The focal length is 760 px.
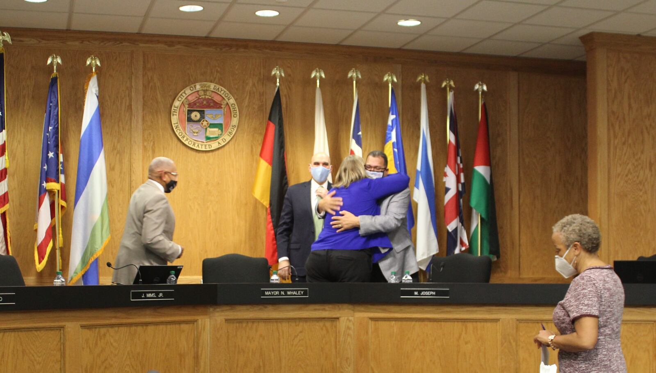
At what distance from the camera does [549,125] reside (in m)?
7.74

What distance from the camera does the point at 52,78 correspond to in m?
6.21

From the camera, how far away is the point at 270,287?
3.86m

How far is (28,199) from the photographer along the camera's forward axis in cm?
635

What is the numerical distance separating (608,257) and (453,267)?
2401 mm

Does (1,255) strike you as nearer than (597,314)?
No

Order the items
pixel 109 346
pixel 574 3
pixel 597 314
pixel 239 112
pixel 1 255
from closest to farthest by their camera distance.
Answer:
pixel 597 314
pixel 109 346
pixel 1 255
pixel 574 3
pixel 239 112

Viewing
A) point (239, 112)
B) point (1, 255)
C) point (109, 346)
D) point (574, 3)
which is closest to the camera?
point (109, 346)

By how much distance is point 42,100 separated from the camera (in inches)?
252

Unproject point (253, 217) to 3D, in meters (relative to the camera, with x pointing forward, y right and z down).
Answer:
(6.90, -0.68, 0.28)

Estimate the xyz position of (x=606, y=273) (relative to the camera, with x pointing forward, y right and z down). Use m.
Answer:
(2.78, 1.02, 0.32)

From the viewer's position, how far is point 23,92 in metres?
6.36

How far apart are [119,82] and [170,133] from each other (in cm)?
62

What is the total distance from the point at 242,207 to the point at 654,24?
12.8ft

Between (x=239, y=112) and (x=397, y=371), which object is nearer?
(x=397, y=371)

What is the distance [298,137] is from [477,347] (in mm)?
3531

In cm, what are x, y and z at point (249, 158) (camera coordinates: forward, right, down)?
(693, -71, -26)

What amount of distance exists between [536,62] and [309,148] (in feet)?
8.33

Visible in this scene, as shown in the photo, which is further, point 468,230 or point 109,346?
point 468,230

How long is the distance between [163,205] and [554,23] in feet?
12.3

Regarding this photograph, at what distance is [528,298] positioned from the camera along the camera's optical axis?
12.9 feet

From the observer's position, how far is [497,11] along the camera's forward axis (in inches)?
238

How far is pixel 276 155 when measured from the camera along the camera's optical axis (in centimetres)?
676
